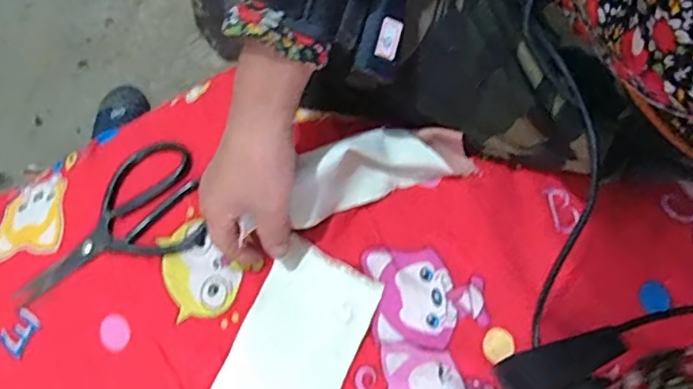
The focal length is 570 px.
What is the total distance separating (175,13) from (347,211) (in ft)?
2.554

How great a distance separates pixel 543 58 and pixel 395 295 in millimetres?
198

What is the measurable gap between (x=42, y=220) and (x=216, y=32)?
22.1 centimetres

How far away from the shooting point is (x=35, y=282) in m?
0.444

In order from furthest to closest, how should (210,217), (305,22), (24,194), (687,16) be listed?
1. (24,194)
2. (210,217)
3. (305,22)
4. (687,16)

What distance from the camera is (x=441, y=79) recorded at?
0.402 metres

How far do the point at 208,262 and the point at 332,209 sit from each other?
106mm

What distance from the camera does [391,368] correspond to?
1.395 feet

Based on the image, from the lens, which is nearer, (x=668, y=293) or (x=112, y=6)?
(x=668, y=293)

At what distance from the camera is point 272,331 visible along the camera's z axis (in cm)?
43.0

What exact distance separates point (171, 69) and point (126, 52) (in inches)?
3.89

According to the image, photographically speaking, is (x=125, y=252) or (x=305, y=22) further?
(x=125, y=252)

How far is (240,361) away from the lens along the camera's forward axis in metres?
0.425

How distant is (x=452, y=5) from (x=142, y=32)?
2.733ft

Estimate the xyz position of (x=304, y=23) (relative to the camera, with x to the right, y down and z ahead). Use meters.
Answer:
(-0.024, -0.099, 0.327)

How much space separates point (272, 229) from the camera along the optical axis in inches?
15.41

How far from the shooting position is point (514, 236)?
1.433 feet

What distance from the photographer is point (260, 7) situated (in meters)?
0.325

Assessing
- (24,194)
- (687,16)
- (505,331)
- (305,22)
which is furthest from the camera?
(24,194)

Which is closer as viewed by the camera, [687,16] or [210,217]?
[687,16]

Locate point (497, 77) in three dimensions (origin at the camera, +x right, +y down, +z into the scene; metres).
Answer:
(0.102, -0.078, 0.382)

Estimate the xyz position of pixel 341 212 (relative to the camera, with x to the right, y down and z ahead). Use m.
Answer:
(-0.004, 0.014, 0.440)

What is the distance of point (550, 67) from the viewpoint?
14.36 inches
